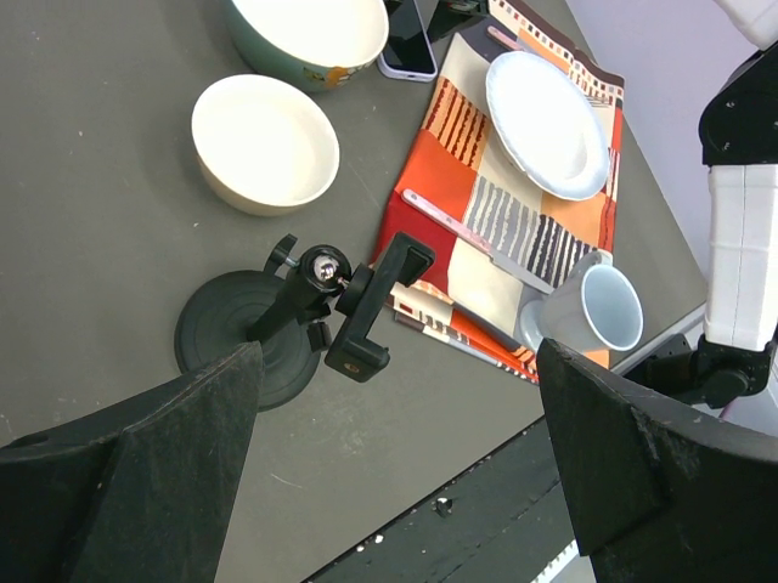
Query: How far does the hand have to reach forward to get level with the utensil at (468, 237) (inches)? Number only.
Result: 11.6
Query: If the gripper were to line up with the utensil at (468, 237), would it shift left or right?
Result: right
